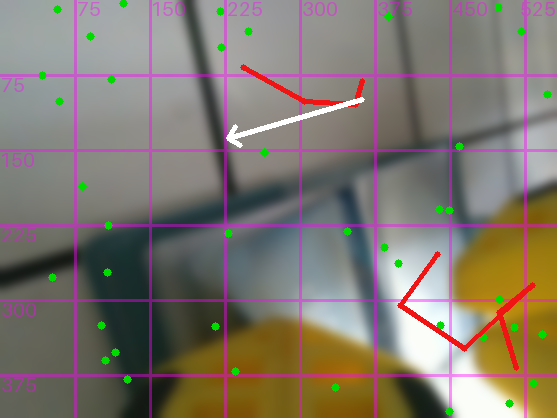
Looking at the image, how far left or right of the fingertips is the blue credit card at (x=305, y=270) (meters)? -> Right: 0.007 metres
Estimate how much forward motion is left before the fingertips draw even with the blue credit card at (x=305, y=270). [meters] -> 0.015 metres
